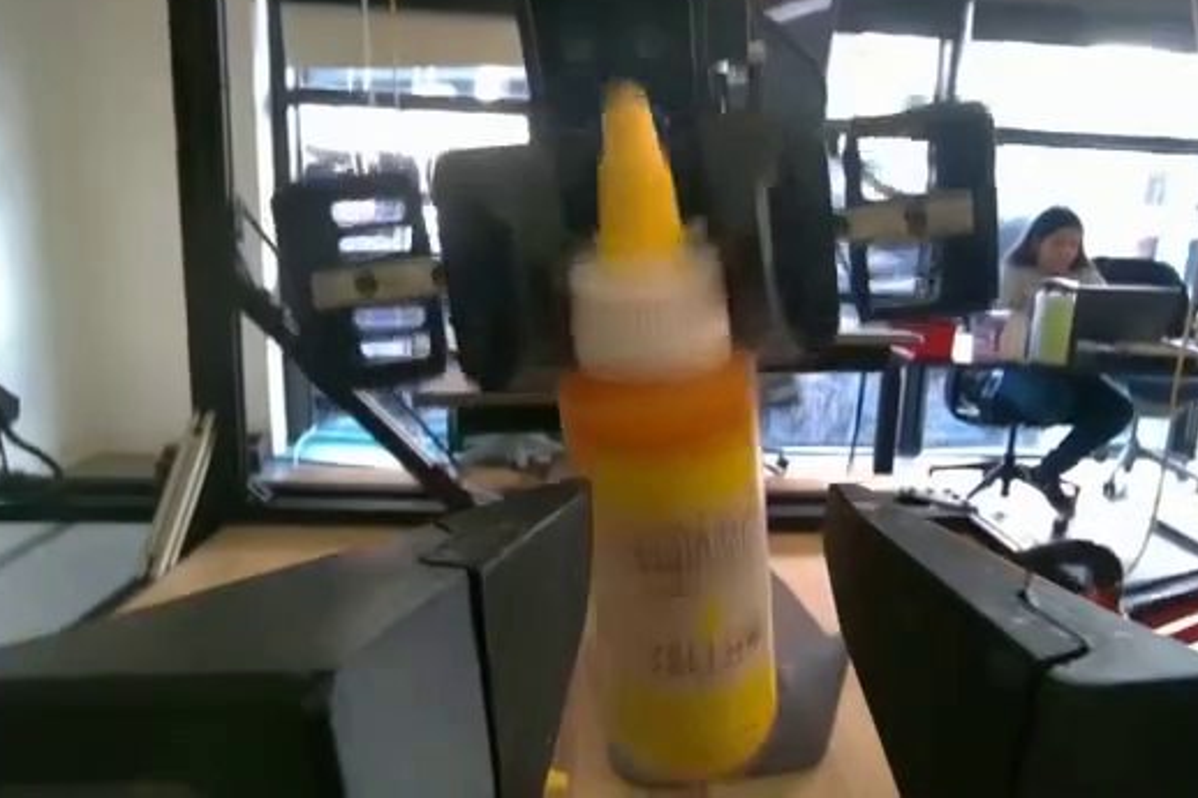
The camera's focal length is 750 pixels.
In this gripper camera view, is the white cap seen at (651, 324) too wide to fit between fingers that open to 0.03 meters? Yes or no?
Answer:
No
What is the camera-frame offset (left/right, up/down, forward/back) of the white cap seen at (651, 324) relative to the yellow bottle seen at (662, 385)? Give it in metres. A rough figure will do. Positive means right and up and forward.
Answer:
[0.00, 0.01, 0.00]
